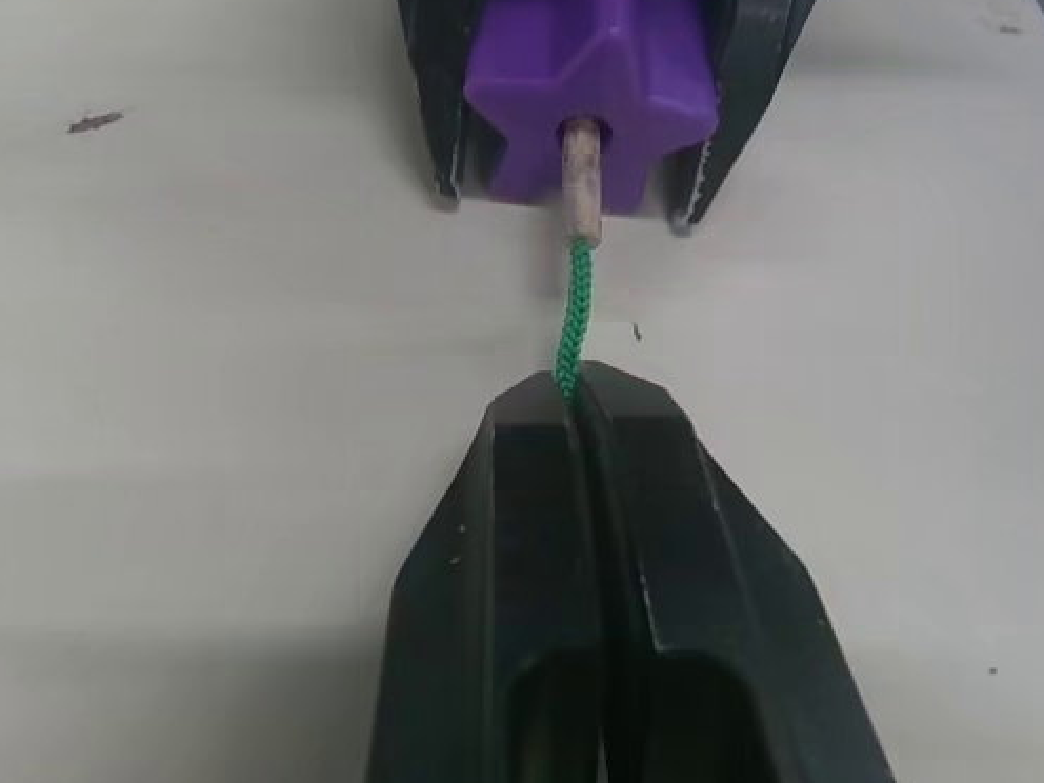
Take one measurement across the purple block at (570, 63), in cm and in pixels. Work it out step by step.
Physical size ≈ 3.2 cm
Edges: (463, 87), (706, 35)
Apparent size = √((706 - 463)² + (87 - 35)²) = 249 px
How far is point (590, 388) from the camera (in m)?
0.088
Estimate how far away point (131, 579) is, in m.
0.084
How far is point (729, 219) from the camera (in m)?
0.114
